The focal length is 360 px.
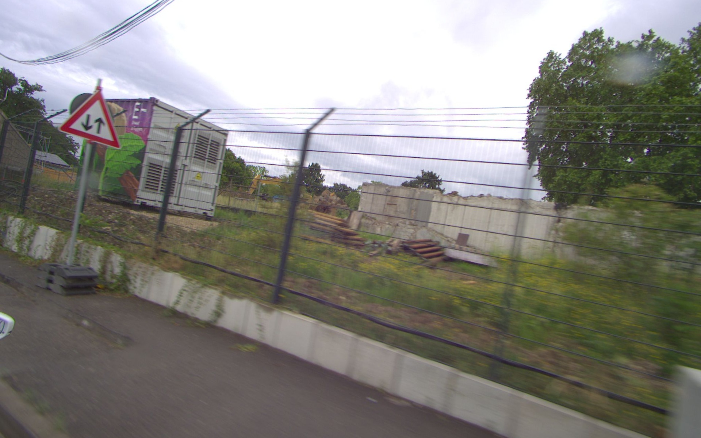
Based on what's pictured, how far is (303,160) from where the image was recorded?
4.26 m

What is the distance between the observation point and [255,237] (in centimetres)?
782

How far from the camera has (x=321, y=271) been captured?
6.07 metres

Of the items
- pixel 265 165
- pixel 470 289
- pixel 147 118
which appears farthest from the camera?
pixel 147 118

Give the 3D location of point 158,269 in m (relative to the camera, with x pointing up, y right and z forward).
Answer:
(-0.56, -2.80, 5.21)

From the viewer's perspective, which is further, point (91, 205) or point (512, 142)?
point (91, 205)

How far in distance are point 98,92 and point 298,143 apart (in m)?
3.30

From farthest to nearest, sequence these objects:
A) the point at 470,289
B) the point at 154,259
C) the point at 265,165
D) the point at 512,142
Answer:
the point at 154,259, the point at 470,289, the point at 265,165, the point at 512,142

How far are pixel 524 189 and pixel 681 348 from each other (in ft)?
9.54

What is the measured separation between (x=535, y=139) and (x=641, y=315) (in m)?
2.93

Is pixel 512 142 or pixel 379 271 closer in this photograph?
pixel 512 142

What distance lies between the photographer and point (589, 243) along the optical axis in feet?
20.8

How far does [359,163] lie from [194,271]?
306 cm

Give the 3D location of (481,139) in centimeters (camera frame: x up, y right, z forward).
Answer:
(78, 118, 327)

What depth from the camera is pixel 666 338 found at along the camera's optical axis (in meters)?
4.09

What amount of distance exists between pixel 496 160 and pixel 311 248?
4.91 metres

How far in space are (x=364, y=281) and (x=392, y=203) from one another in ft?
54.4

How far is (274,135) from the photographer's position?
4.57 m

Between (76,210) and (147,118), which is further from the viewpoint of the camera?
(147,118)

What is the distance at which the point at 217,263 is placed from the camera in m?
5.18

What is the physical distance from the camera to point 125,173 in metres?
9.18

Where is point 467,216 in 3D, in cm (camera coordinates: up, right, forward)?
(56, 579, 1800)

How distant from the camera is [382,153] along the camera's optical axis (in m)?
3.76
